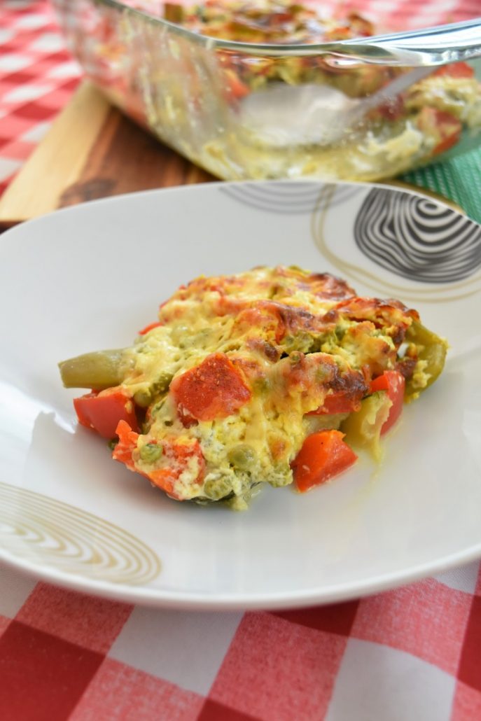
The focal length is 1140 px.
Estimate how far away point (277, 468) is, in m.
0.367
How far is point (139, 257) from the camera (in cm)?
47.7
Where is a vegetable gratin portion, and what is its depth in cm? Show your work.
Location: (256, 384)
Edges: (80, 418), (443, 346)
Apparent size = √((443 - 80)² + (418 - 346)²) = 370 px
Actual size ≈ 12.5 cm
Distance = focal length · actual size / apparent size = 1140 · 12.5 / 370 = 38.5 cm
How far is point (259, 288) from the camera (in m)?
0.423
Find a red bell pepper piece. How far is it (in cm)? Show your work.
Location: (321, 459)
Edges: (295, 481), (343, 440)
Apparent size = √((343 - 295)² + (481 - 440)²) = 63 px
Actual size ≈ 2.1 cm
Distance = focal length · actual size / apparent size = 1140 · 2.1 / 63 = 38.0 cm
